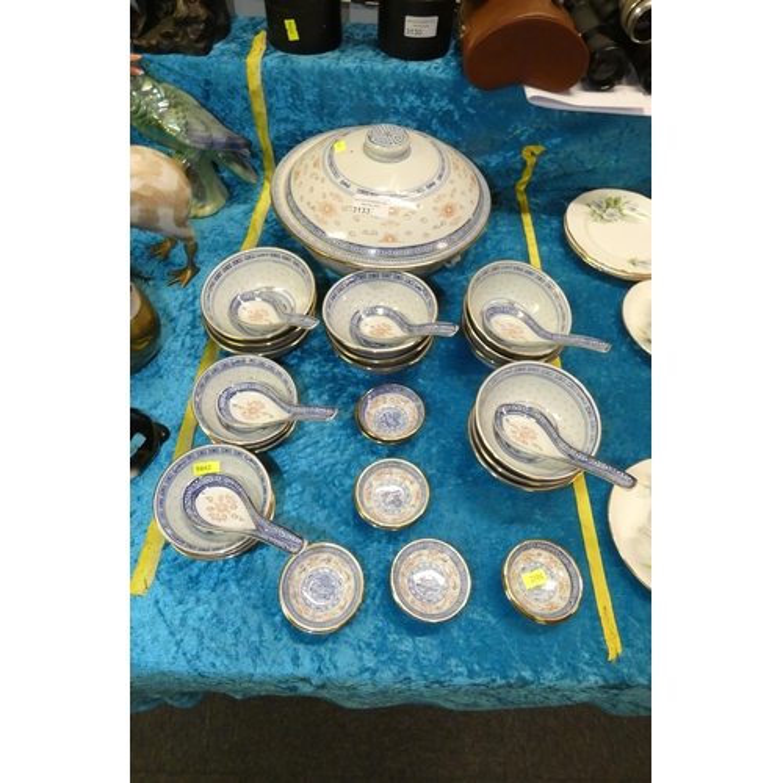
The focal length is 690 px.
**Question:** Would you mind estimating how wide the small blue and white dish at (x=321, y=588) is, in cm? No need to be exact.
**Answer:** Best guess: 8 cm.

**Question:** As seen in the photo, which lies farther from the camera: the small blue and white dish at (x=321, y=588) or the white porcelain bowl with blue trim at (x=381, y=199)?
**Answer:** That's the white porcelain bowl with blue trim.

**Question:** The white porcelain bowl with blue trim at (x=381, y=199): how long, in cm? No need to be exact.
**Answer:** I'd put the white porcelain bowl with blue trim at (x=381, y=199) at 23 cm.

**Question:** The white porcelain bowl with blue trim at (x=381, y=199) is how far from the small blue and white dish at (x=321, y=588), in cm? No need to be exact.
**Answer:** It's about 39 cm.

